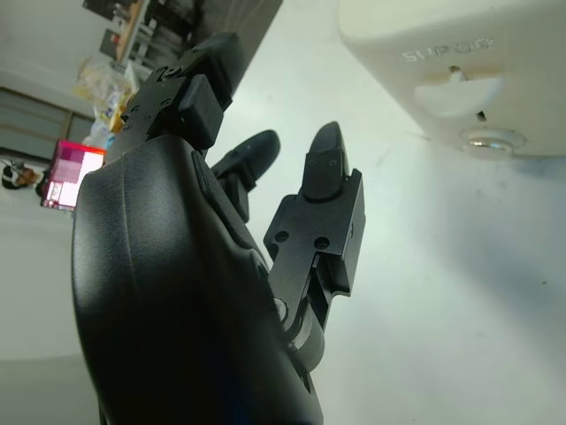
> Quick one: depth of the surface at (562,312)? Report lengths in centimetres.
The estimated depth of the surface at (562,312) from the camera is 16.1 cm.
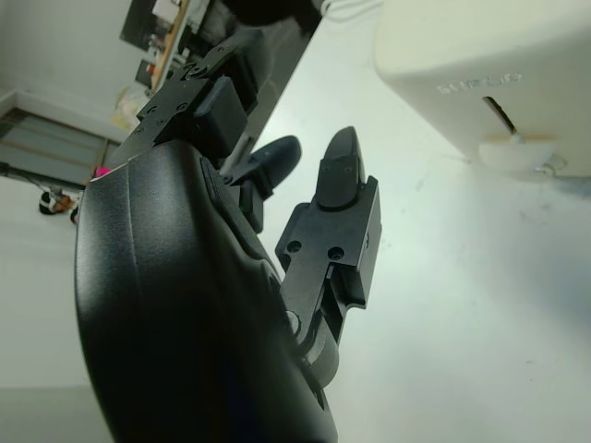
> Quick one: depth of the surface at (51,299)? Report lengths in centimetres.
The estimated depth of the surface at (51,299) from the camera is 174.9 cm.
